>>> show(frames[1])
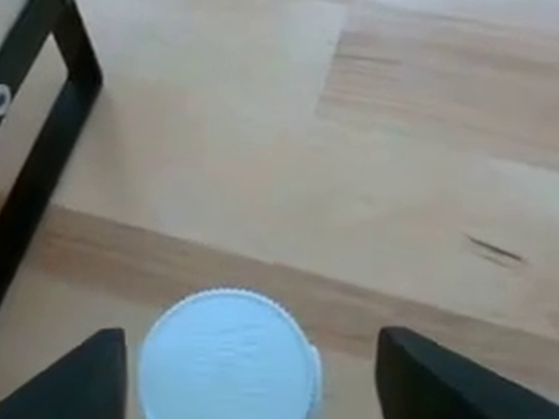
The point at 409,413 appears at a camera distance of 9.9 cm.
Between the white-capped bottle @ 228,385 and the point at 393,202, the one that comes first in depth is the white-capped bottle @ 228,385.
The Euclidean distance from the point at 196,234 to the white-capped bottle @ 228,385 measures 8.0 cm.
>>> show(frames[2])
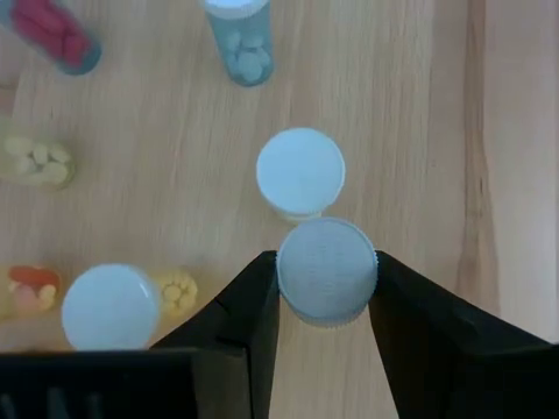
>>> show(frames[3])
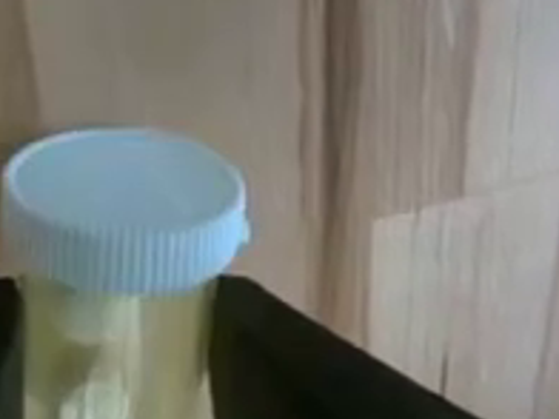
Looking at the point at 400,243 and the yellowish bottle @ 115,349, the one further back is the point at 400,243.
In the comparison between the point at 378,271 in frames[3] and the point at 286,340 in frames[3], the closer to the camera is the point at 286,340 in frames[3].
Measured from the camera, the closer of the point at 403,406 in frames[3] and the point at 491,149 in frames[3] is the point at 403,406 in frames[3].
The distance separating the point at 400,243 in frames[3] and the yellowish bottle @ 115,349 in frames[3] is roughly 4.6 cm.
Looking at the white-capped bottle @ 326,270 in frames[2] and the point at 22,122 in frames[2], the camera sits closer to the white-capped bottle @ 326,270 in frames[2].
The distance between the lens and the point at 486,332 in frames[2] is 6.3 cm.
